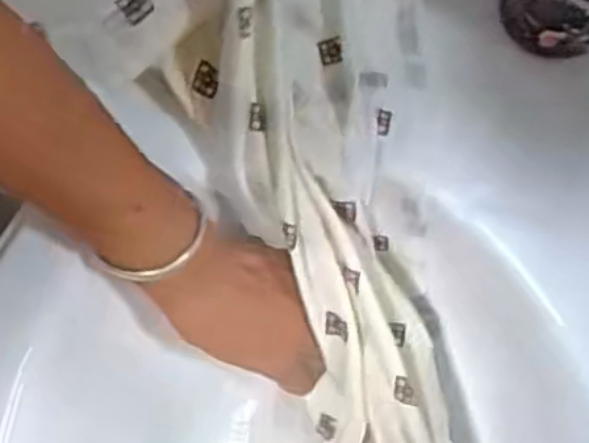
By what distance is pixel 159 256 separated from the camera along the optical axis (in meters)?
0.41

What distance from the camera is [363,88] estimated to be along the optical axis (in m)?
0.44

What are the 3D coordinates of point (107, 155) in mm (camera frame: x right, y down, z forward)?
(-87, -31, 380)

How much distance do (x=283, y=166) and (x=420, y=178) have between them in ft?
0.28

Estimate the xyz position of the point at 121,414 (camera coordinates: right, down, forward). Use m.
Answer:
(-0.111, 0.124, 0.519)

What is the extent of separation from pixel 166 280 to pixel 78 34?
13.4 cm

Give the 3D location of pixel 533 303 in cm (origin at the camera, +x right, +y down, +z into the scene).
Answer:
(13.0, 4.5, 45.7)

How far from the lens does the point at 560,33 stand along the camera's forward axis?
439mm

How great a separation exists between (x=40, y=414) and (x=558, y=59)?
380mm

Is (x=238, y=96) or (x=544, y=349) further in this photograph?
(x=544, y=349)

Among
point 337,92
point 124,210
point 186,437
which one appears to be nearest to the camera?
point 124,210

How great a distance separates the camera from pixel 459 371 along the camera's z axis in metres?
0.53

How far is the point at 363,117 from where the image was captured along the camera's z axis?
445mm

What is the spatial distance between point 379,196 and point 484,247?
0.07 m

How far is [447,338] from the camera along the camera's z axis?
1.727 feet

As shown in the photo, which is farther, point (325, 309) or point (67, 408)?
point (67, 408)

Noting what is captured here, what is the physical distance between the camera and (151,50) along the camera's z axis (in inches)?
16.87

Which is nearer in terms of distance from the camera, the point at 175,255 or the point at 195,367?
the point at 175,255

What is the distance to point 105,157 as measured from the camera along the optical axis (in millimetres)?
379

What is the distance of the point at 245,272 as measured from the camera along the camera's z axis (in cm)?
44.9

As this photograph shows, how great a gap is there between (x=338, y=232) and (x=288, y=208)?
0.105 ft

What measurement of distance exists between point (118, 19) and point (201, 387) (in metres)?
0.23

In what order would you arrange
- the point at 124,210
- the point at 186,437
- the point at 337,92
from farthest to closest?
the point at 186,437
the point at 337,92
the point at 124,210
